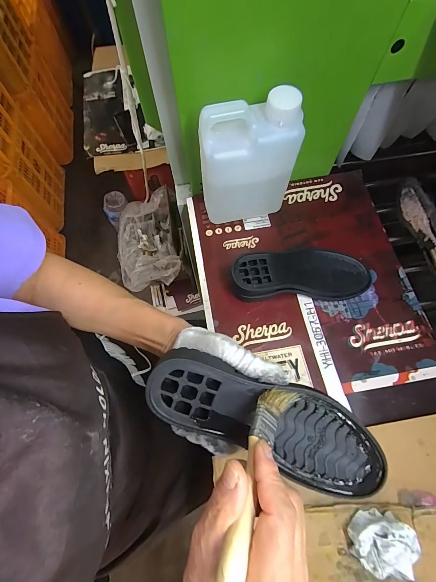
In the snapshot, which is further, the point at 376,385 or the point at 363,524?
the point at 376,385

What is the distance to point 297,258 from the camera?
0.440 m

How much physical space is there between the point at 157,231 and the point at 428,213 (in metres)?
0.993

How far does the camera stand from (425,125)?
0.522m

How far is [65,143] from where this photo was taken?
164.8 centimetres

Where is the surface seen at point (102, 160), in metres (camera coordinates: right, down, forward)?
(-0.432, -0.487, 1.064)

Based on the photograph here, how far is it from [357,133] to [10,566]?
0.632m

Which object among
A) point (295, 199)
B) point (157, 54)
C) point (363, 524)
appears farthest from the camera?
point (295, 199)

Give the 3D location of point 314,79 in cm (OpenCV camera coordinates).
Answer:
(12.8, -27.9, 37.9)

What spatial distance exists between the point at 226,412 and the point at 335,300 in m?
0.286

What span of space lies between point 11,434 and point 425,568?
0.438 meters

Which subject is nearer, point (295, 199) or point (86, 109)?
point (295, 199)

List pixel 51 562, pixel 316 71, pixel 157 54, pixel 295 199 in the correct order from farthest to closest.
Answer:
pixel 295 199 → pixel 157 54 → pixel 316 71 → pixel 51 562

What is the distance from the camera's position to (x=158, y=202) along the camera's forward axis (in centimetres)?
117.5

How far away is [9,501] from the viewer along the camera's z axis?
0.511ft

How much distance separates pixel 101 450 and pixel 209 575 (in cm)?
10.8

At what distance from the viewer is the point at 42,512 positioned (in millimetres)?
161

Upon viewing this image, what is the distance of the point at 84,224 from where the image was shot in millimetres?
1847

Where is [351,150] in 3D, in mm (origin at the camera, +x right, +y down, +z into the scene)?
(246, -259, 529)

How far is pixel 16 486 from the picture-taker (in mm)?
158

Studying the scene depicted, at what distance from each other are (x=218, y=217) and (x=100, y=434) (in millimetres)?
367

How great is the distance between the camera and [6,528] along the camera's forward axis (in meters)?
0.153

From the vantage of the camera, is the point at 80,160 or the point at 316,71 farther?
the point at 80,160
